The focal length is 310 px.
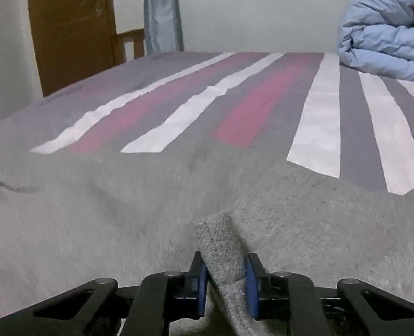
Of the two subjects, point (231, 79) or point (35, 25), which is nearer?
point (231, 79)

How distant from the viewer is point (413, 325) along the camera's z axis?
0.177ft

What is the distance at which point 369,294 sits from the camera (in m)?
0.075

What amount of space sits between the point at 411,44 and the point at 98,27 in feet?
5.906

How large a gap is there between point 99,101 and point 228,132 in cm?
39.1

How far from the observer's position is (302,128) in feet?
1.202

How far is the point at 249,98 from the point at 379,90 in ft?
0.846

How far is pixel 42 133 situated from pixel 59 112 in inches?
5.41

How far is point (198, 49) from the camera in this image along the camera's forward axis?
1.730 meters

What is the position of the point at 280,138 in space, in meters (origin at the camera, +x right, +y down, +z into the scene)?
(0.082, -0.033, 0.341)

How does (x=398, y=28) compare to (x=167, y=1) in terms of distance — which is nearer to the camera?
(x=398, y=28)

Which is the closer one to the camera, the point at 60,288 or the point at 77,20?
the point at 60,288

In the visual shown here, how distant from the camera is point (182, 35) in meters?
1.721

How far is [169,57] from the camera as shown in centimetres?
116.2

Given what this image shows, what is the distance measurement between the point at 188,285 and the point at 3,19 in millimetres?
2544

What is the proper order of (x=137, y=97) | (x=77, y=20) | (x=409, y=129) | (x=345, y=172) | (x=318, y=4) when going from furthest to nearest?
(x=77, y=20), (x=318, y=4), (x=137, y=97), (x=409, y=129), (x=345, y=172)

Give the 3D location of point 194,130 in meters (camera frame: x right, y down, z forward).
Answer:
(-0.017, -0.047, 0.392)

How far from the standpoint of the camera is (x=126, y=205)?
0.235m

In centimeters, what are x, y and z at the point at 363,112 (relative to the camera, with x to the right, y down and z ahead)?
(22.6, -8.4, 41.0)

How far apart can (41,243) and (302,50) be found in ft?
5.400

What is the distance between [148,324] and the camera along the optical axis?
0.216 ft

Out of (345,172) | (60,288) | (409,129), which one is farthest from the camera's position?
(409,129)

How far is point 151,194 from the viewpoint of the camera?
0.806 feet
